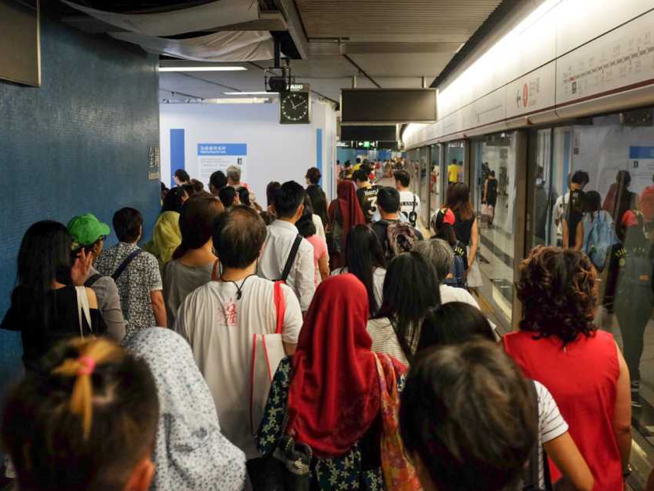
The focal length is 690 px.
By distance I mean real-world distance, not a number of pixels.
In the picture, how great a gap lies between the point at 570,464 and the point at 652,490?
298 millimetres

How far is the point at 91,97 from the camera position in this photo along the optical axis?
5.39m

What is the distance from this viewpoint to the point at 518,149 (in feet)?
22.5

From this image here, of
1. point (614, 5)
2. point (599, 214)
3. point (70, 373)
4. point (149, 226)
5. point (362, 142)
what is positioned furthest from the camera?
point (362, 142)

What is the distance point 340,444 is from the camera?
211 cm

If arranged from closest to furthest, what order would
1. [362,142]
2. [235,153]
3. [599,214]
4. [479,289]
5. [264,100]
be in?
[599,214], [479,289], [235,153], [264,100], [362,142]

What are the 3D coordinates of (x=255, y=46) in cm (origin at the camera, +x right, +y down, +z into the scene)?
(-64, -178, 623)

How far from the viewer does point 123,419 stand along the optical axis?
1.03m

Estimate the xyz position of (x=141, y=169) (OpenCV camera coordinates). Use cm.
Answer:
(-178, -73, 675)

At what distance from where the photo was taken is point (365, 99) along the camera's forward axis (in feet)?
30.3

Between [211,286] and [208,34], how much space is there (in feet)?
10.4

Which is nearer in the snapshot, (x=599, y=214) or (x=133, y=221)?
(x=133, y=221)

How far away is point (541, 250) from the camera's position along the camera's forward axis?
2.24 m

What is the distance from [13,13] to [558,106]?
341 cm

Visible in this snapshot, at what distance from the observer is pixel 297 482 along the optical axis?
2.21 metres

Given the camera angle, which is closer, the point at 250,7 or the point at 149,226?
the point at 250,7

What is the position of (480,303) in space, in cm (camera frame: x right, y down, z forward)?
(202, 76, 907)

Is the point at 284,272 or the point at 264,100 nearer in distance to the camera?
the point at 284,272

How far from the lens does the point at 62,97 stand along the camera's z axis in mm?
4787

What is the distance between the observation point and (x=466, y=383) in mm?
1144

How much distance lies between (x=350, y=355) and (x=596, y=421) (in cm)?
77

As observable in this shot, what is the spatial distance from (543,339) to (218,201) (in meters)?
1.83

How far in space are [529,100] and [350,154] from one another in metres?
38.1
